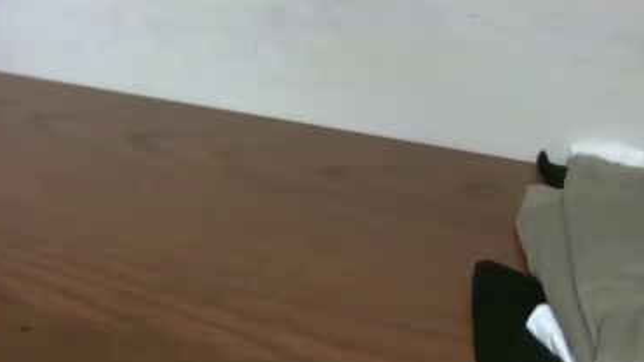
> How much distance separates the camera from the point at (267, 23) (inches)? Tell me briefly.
The point at (267, 23) has a depth from the camera of 23.4 inches.
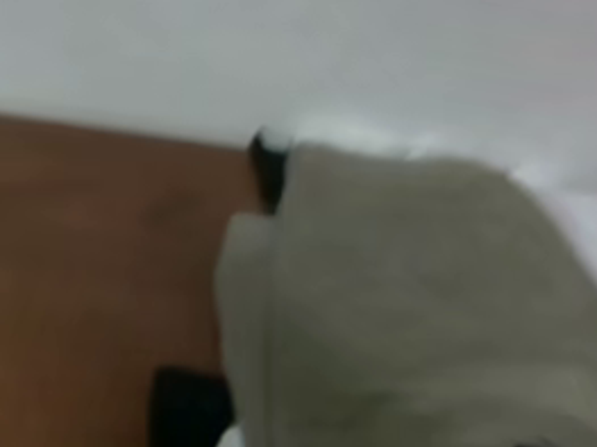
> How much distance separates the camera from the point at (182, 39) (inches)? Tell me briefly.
The point at (182, 39) has a depth from the camera of 20.5 inches.
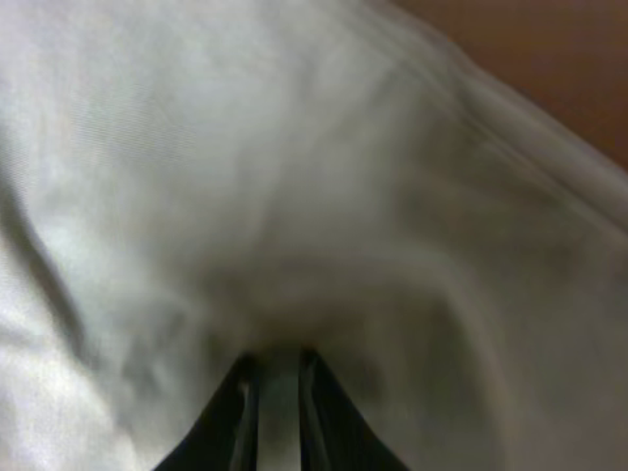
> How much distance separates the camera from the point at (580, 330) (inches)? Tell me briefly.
The point at (580, 330) has a depth from the camera of 3.9 inches.
